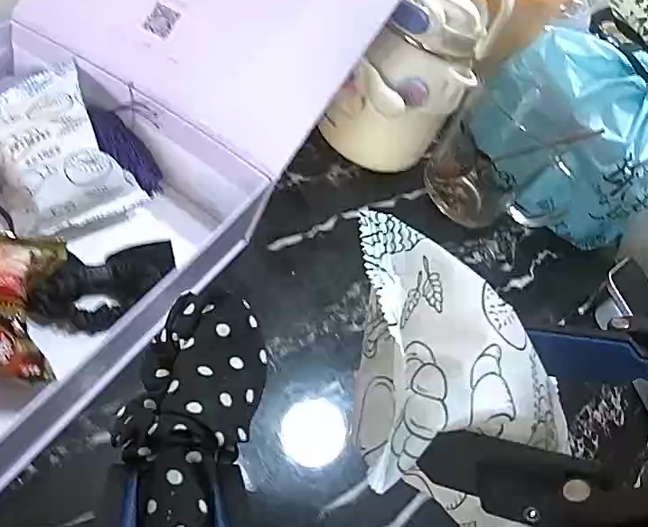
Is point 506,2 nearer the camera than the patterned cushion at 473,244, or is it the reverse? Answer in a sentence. I don't see any patterned cushion in this image.
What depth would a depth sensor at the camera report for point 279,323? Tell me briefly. Approximately 36.2 cm.
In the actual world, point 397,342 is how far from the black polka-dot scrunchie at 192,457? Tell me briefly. Close to 6.5 cm.
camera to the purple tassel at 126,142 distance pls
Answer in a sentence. That's 36.6 cm.
